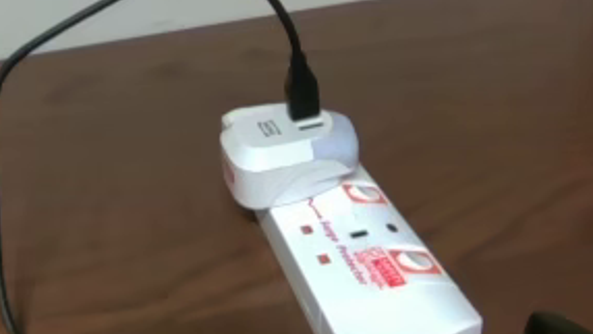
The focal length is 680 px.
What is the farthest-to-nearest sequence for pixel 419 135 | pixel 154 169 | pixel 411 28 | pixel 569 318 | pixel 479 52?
pixel 411 28 → pixel 479 52 → pixel 419 135 → pixel 154 169 → pixel 569 318

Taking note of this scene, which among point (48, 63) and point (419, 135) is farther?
point (48, 63)

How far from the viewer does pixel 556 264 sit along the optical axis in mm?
363

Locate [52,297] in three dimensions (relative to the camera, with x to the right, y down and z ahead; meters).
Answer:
(-0.125, 0.068, 0.332)

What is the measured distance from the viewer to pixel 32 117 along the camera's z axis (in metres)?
0.485

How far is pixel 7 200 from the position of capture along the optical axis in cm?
40.1

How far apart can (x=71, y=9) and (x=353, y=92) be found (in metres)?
0.259

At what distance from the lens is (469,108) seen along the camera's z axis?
1.608ft

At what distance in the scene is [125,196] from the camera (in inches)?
15.87

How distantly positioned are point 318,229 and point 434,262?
0.180ft

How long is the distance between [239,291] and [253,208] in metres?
0.045

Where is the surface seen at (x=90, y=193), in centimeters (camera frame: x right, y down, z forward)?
(-12.8, 1.7, 40.5)

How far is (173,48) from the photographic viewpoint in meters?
0.581

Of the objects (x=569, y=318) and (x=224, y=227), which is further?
(x=224, y=227)

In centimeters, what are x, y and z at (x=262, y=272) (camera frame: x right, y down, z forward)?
(-1.9, 5.4, 35.2)

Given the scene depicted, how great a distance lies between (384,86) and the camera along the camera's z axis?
51.7 cm

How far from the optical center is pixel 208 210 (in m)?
0.392

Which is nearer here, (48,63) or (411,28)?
(48,63)

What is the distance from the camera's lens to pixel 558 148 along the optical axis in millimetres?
448

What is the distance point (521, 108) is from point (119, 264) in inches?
11.54

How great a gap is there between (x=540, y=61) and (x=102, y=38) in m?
0.362

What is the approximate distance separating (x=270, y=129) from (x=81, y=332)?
140mm

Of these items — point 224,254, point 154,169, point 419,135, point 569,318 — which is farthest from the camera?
point 419,135
